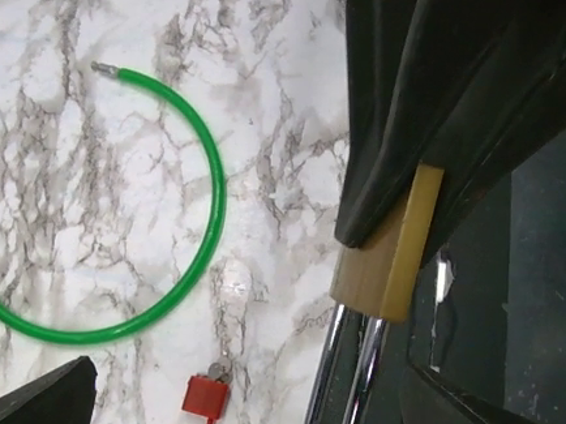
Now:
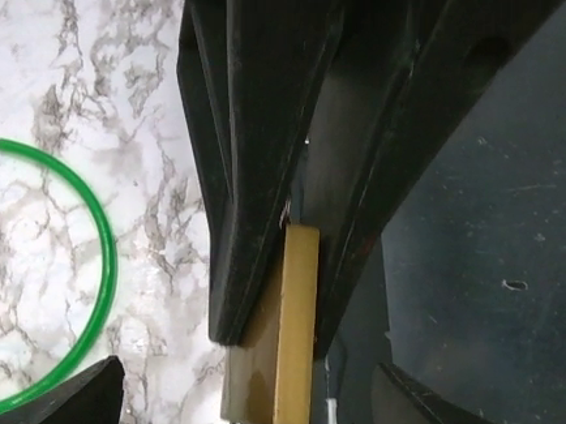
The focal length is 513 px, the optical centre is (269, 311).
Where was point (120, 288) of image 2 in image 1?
[227, 229]
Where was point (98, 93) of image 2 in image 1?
[221, 24]
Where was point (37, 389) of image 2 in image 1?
[137, 322]
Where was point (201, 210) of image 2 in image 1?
[316, 154]
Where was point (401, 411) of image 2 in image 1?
on the gripper
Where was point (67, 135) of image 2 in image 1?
[186, 67]
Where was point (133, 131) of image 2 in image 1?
[253, 66]
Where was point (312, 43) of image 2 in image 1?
moved
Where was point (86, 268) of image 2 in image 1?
[195, 205]
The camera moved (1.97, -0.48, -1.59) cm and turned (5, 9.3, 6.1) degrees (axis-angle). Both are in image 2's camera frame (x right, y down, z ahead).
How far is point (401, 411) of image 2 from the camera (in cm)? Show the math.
In image 1: it moves with the camera, so can't triangulate
Depth ≈ 11.8 cm
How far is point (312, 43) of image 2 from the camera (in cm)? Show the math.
In image 1: it moved, so can't triangulate
Depth ≈ 8.2 cm
